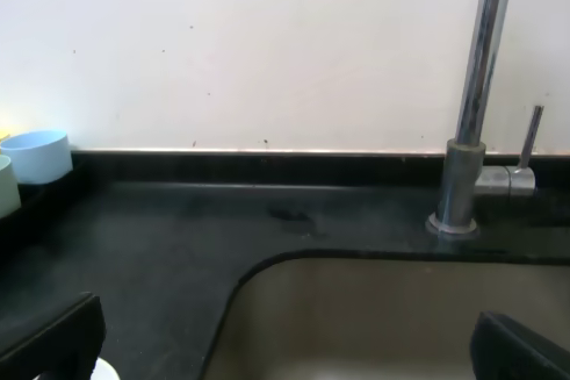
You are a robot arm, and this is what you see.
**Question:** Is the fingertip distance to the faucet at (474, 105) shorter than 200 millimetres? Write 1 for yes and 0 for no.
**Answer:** 0

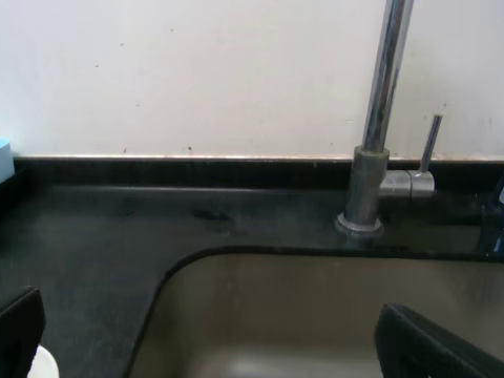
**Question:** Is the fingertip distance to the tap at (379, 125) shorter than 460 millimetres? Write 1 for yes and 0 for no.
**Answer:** 1

